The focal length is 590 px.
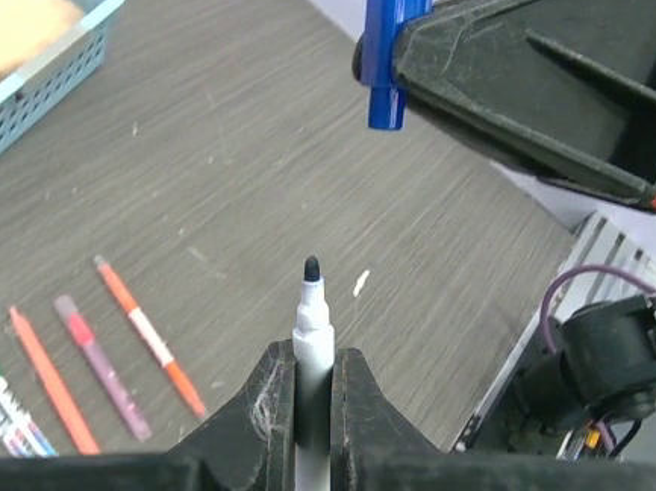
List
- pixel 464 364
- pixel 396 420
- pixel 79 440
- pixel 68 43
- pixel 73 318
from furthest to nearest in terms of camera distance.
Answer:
pixel 464 364 > pixel 68 43 > pixel 73 318 > pixel 79 440 > pixel 396 420

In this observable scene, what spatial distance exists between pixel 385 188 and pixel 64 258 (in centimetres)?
32.5

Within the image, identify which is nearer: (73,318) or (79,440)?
(79,440)

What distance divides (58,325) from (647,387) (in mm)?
425

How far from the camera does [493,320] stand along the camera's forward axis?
1.928 feet

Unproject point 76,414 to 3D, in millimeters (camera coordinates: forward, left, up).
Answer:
(379, 166, -111)

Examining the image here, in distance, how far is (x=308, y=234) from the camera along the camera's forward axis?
553mm

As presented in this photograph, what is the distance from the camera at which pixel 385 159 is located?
65.2 cm

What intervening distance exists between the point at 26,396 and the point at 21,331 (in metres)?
0.045

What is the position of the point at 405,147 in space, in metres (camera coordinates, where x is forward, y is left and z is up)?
(0.677, -0.086, 0.108)

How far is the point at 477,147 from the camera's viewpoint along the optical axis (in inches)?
7.13

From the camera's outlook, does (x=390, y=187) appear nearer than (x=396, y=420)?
No

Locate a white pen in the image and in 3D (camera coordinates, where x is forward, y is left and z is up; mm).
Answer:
(311, 328), at (123, 3, -17)

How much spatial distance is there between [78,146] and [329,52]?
1.094 feet

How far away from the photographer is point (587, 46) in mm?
153

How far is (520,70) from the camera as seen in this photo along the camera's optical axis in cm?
14.8

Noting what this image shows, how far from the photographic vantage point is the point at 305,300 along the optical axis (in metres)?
0.123

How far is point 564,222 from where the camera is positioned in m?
0.767
